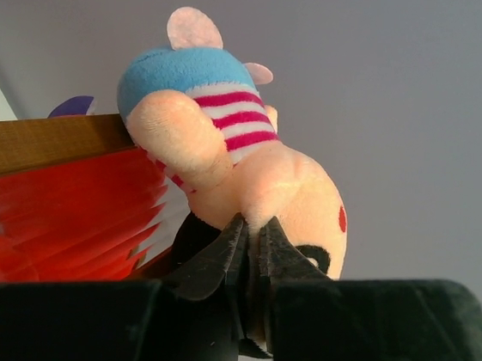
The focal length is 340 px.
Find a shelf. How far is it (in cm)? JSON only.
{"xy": [52, 142], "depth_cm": 14.5}
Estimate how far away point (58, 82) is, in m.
0.40
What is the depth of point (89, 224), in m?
0.20
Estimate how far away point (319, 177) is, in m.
0.16
